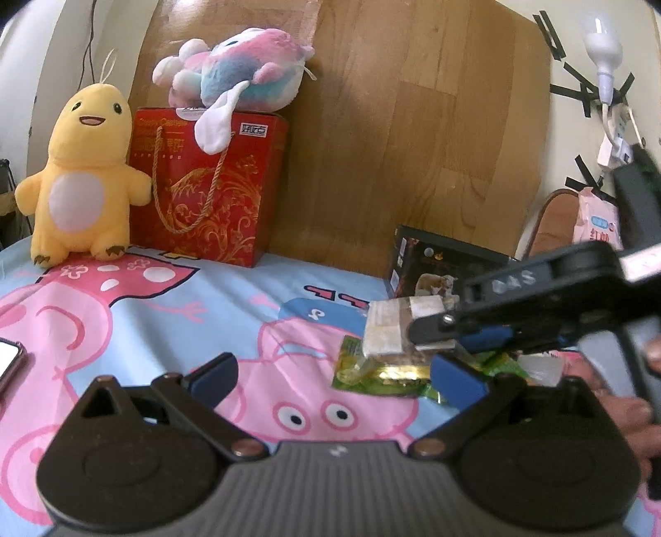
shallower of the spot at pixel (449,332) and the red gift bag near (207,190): spot at pixel (449,332)
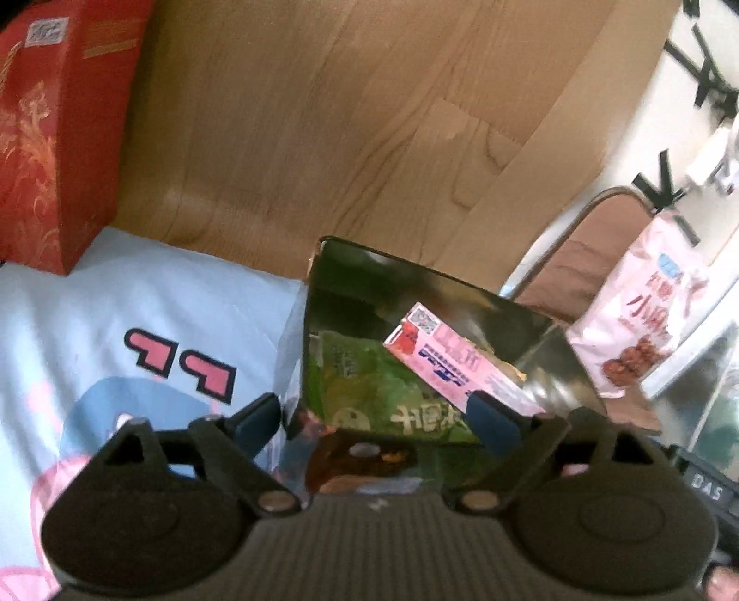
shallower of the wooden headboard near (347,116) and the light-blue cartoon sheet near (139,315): light-blue cartoon sheet
